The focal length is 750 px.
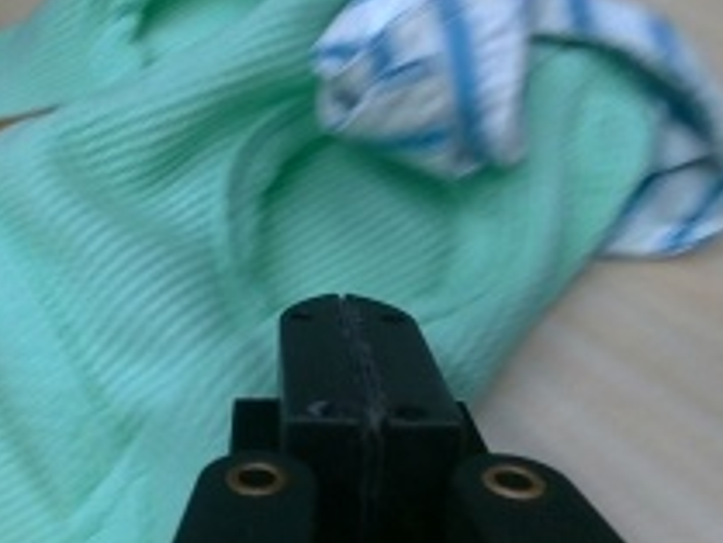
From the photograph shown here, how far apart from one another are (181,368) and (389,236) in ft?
0.173

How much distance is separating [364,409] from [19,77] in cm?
14.5

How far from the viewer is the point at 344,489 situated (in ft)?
0.243

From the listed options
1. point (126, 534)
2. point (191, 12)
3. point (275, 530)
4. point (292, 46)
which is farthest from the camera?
point (191, 12)

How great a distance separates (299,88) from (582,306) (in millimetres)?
69

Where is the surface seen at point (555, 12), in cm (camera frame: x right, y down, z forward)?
(3.6, -5.0, 15.2)

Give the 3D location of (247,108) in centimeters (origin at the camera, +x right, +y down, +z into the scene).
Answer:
(-2.2, -3.1, 14.1)

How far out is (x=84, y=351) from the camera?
4.83 inches

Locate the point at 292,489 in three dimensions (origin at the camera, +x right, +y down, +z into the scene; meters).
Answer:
(-0.006, 0.019, 0.066)

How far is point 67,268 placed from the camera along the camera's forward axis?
0.428 feet

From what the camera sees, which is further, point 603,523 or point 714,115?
point 714,115

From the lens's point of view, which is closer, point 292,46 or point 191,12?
point 292,46

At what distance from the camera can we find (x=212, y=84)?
0.133 meters

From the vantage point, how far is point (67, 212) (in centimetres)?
13.4

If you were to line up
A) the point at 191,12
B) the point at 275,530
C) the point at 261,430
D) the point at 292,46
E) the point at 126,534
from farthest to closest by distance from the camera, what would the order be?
the point at 191,12 > the point at 292,46 > the point at 126,534 > the point at 261,430 > the point at 275,530

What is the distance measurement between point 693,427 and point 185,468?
9.0 centimetres

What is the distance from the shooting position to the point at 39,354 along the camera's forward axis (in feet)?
0.411

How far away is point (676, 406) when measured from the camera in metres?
0.142

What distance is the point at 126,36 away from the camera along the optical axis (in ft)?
0.578

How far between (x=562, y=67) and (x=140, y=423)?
104 mm

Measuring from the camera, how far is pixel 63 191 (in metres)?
0.135

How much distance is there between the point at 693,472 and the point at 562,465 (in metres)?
0.022
